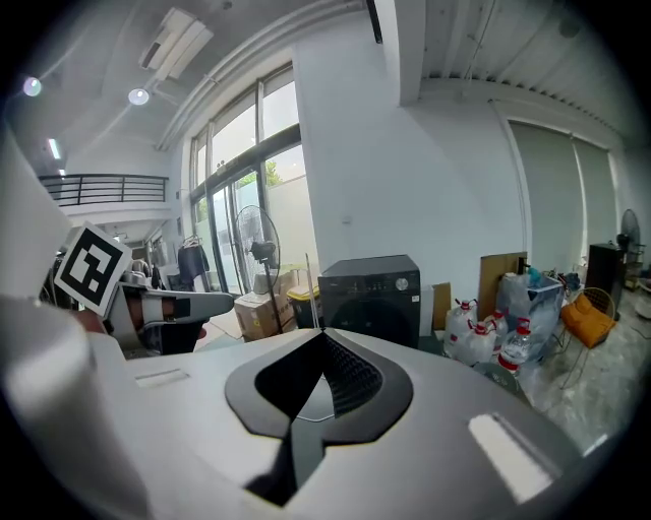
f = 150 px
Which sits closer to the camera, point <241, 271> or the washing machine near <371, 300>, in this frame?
The washing machine near <371, 300>
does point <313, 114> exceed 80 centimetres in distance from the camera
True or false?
True
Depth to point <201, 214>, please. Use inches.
Approx. 115.6 inches
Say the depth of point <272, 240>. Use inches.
Approx. 89.7 inches
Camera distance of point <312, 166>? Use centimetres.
Approx. 155.0 centimetres
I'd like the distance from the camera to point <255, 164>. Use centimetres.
Approx. 212.7 centimetres
